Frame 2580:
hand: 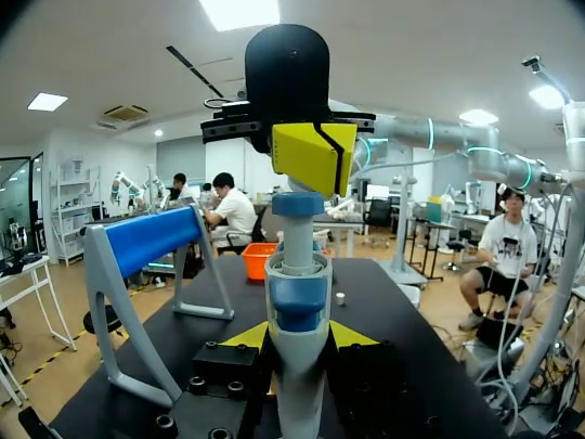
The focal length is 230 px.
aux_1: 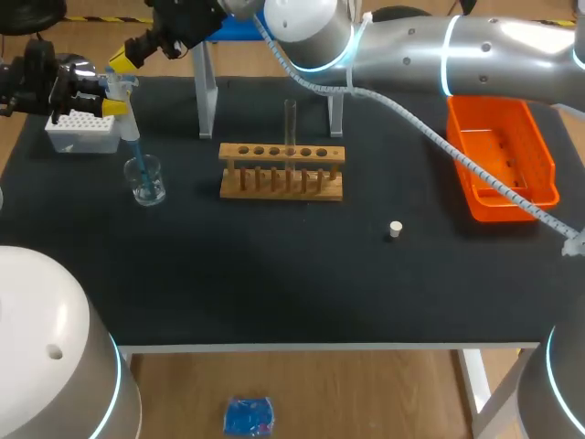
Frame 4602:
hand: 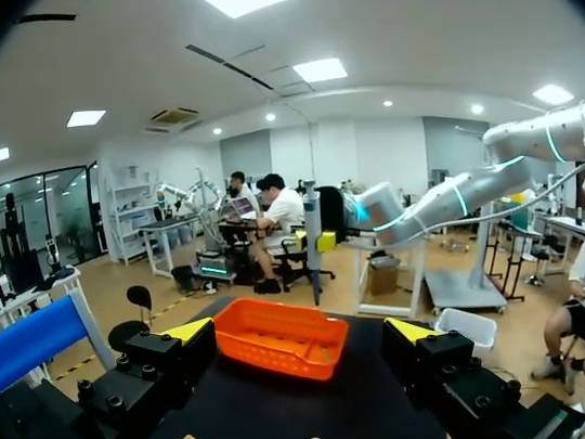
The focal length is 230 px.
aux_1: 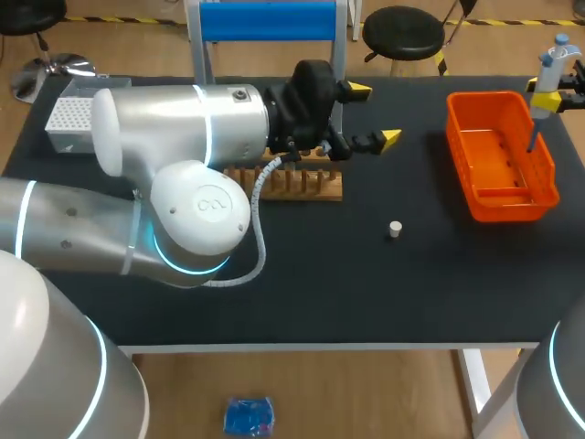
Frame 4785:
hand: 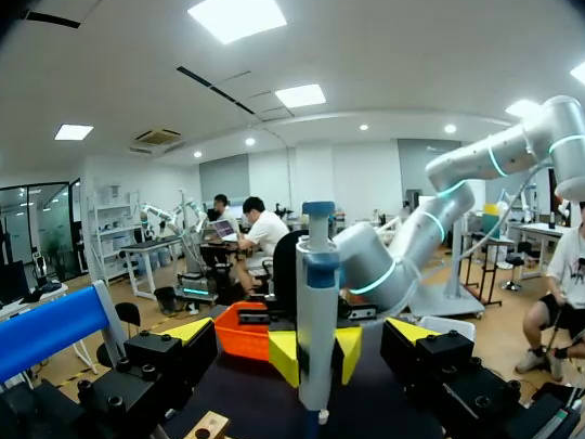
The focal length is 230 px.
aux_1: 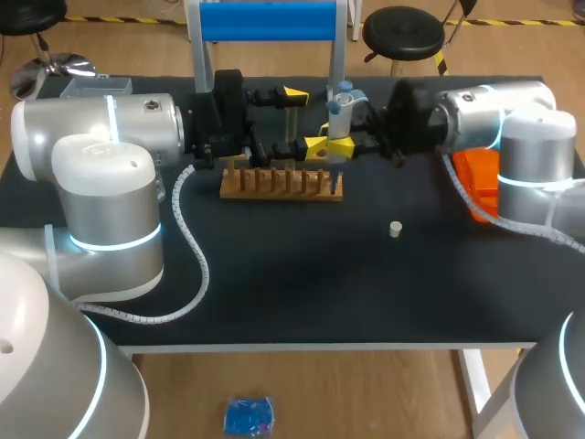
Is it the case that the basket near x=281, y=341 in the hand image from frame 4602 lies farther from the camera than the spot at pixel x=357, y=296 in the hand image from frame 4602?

Nope.

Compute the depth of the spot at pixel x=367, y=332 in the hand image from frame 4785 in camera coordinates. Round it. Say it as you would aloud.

Fifty-six centimetres.

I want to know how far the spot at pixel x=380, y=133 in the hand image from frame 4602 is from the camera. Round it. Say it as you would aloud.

Four hundred sixty-one centimetres.

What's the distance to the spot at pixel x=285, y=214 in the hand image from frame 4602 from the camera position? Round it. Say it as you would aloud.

Two hundred twenty centimetres.

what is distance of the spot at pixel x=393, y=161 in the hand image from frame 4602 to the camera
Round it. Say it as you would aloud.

Four hundred sixty-three centimetres.

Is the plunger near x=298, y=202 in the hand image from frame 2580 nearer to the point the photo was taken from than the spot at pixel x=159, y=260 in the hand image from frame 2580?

Yep.

